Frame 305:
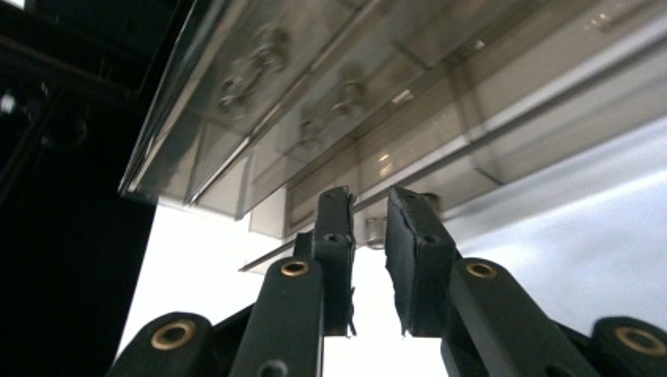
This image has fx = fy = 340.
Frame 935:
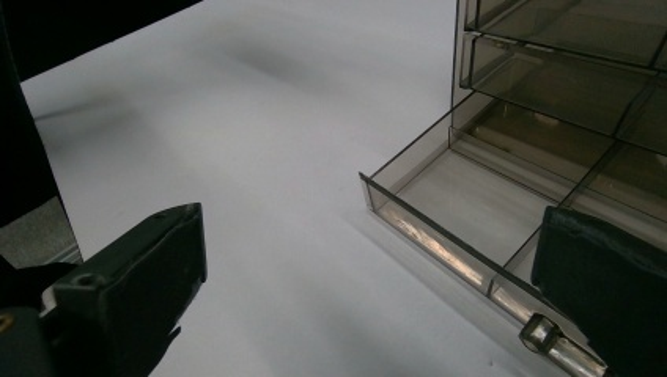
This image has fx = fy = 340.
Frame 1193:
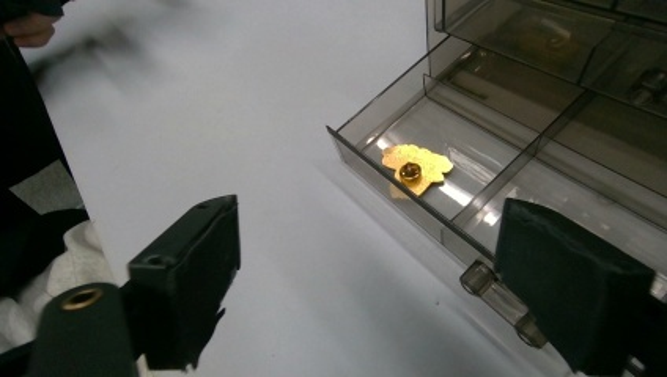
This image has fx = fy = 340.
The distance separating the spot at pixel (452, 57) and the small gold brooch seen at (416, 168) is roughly 0.08 m.
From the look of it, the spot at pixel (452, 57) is 0.20 m from the camera.
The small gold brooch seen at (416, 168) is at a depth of 0.18 m.
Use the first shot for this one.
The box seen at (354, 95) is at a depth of 0.12 m.
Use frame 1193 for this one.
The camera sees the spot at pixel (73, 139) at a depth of 0.30 m.
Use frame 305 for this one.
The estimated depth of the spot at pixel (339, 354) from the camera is 0.16 m.
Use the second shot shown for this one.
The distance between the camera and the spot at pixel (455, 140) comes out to 0.22 m.
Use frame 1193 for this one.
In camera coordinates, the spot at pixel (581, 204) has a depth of 0.15 m.
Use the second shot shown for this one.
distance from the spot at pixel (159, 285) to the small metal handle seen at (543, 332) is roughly 0.13 m
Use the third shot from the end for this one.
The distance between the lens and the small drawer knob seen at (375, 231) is 0.17 m.
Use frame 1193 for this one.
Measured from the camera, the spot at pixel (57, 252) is 0.40 m away.
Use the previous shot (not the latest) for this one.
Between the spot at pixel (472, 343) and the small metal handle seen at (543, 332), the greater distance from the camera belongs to the spot at pixel (472, 343).
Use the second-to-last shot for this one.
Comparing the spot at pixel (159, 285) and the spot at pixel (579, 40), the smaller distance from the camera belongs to the spot at pixel (159, 285).
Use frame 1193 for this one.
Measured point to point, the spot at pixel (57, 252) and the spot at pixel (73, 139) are 0.18 m apart.
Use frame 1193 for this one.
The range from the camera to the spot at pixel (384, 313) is 0.15 m.
